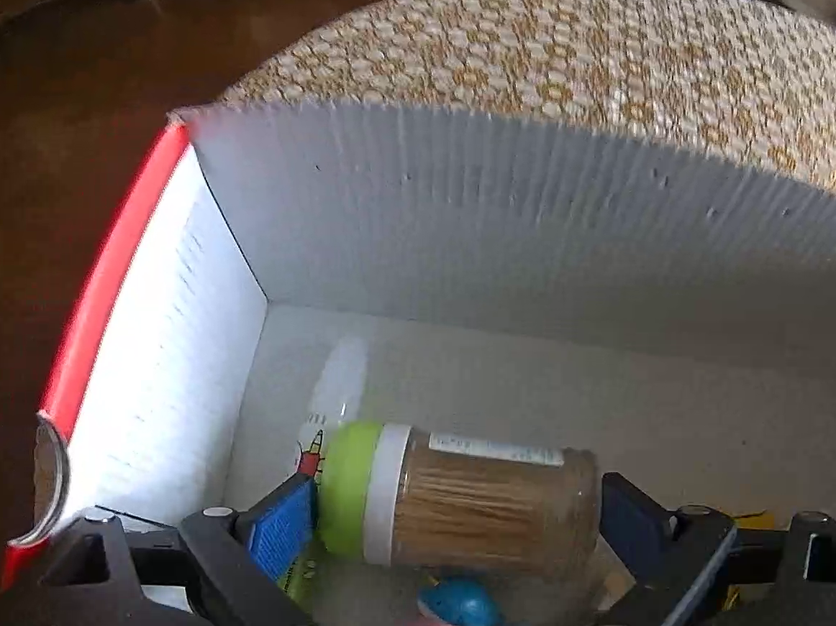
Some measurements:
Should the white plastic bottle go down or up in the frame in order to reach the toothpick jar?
down
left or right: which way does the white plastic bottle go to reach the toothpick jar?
right
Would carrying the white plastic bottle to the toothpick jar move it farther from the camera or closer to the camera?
closer
